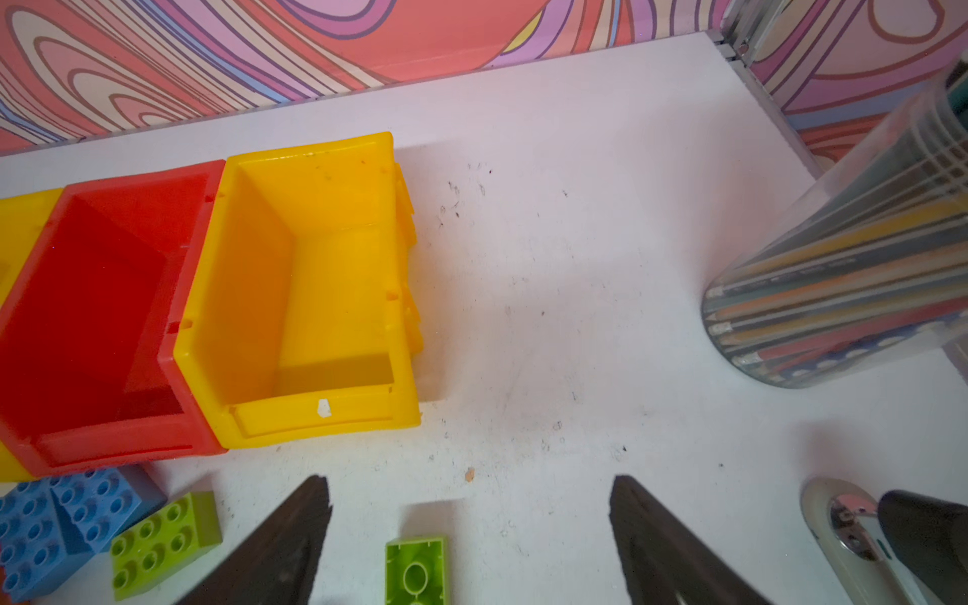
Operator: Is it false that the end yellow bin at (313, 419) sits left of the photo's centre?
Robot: no
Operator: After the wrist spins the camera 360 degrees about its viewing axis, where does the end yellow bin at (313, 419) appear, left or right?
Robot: left
